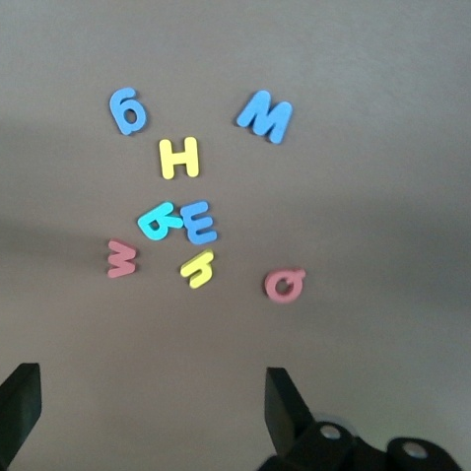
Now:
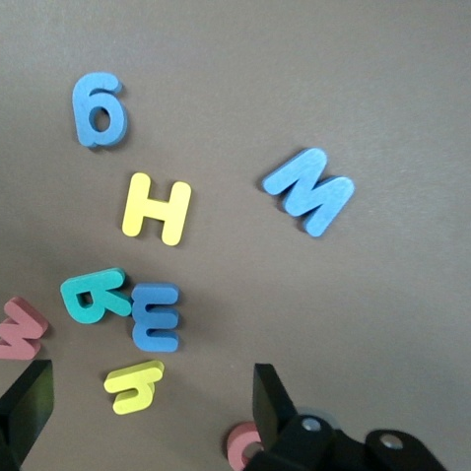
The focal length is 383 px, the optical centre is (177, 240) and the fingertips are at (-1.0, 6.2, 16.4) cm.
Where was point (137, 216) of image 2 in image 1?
[169, 166]
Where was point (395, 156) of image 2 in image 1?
[311, 78]
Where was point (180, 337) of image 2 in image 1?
[216, 230]
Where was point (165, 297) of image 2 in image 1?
[200, 208]
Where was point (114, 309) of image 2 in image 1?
[173, 225]
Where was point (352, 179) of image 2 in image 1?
[289, 101]
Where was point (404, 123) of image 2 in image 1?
[311, 56]
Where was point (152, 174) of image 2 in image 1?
[170, 138]
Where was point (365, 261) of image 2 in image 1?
[313, 148]
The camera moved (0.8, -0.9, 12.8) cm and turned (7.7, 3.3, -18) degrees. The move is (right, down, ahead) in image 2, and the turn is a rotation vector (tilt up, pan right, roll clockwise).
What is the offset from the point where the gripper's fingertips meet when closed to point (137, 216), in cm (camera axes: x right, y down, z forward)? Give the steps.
Match in image 1: (169, 166)
Lens distortion: small
With the camera's turn undone = (169, 166) rotated by (-7.7, -3.3, 18) degrees = (163, 215)
Shift in x = 163 - 137 = 26 px
Pixels from centre = 163 - 177 = -14 px
Depth = (focal length × move right - pixels from centre × move ahead) / shift = (383 × 0.8 - (-14) × 12.8) / 26 = (306.4 - (-179.2)) / 26 = 485.6 / 26 = 18.7 cm
Right of the camera = (x - centre x) × depth / focal length = (137 - 177) × 18.7 / 383 = -2.0 cm
Down from the camera = (y - centre y) × depth / focal length = (216 - 240) × 18.7 / 383 = -1.2 cm
From the fingertips = (right, down, depth) - fingertips = (-2.0, -1.2, 18.7) - (-1.0, 6.2, 16.4) = (-1.0, -7.4, 2.3) cm
Is that point where the fingertips would close? no
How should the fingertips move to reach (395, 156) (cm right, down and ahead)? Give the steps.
Match in image 1: (311, 78)
Lens distortion: small
With the camera's turn undone = (311, 78) rotated by (-7.7, -3.3, 18) degrees = (315, 180)
Shift in x = 315 - 395 = -80 px
Pixels from centre = 315 - 177 = 138 px
Depth = (focal length × move right - pixels from centre × move ahead) / shift = (383 × 0.8 - 138 × 12.8) / (-80) = (306.4 - 1766.4) / (-80) = -1460 / (-80) = 18.2 cm
Right of the camera ≈ 10.5 cm
Down from the camera ≈ -4.1 cm
From the fingertips = (right, down, depth) - fingertips = (10.5, -4.1, 18.2) - (-1.0, 6.2, 16.4) = (11.5, -10.3, 1.8) cm
Is that point where the fingertips would close? no
